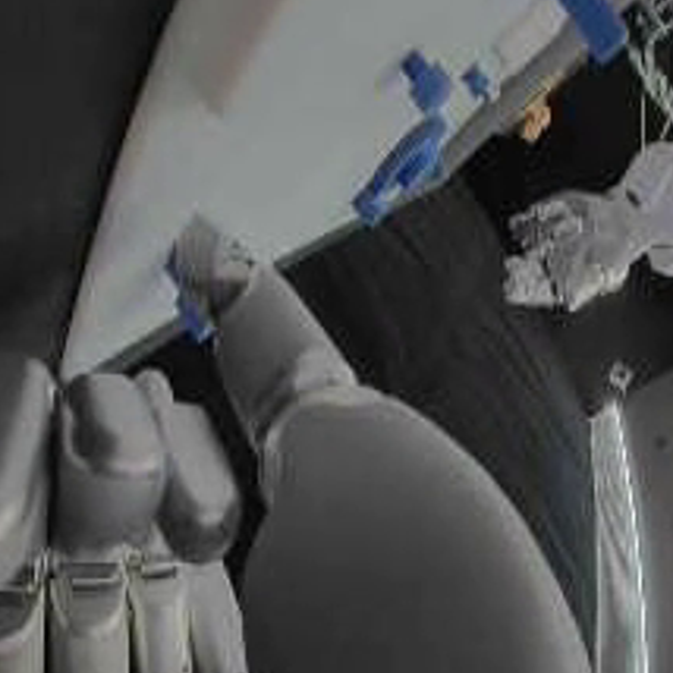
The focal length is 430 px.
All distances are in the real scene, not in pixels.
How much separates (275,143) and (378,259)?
127.2cm

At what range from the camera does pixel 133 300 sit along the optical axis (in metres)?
0.147

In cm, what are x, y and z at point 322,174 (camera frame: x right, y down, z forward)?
(-0.6, -6.4, 20.8)

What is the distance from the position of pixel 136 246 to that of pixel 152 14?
64 mm

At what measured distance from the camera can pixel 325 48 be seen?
0.300 ft

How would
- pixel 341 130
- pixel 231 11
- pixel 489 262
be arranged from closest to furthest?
pixel 231 11 → pixel 341 130 → pixel 489 262

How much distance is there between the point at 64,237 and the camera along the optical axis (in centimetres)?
9.4

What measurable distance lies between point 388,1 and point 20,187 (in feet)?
0.290

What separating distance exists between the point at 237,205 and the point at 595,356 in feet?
10.450

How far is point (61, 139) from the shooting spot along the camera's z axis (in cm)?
7.2

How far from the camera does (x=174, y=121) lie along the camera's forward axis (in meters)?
0.090

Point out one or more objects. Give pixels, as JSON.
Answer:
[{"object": "blue peg", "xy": [193, 268]}]

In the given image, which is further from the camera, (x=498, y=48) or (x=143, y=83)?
(x=498, y=48)

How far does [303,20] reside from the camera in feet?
0.251

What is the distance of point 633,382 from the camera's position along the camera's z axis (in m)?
2.658

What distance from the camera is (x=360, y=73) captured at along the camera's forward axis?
0.117 metres

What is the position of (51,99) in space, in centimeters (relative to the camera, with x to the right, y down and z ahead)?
(-4.9, -3.8, 6.3)

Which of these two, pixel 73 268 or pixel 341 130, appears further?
pixel 341 130
